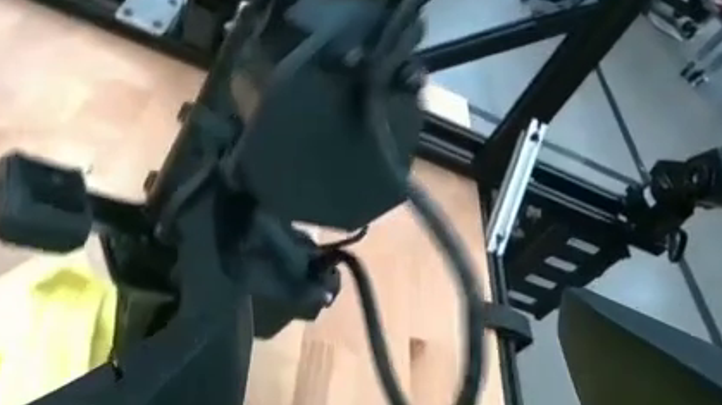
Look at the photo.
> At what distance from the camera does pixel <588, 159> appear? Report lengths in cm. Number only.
285.2
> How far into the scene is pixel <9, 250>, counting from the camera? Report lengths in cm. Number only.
37.4
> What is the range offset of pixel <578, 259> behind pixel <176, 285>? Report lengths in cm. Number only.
49.2
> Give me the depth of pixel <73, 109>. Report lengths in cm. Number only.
48.2
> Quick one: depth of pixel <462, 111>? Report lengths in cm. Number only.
76.7
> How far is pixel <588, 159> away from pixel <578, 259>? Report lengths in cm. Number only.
229.6
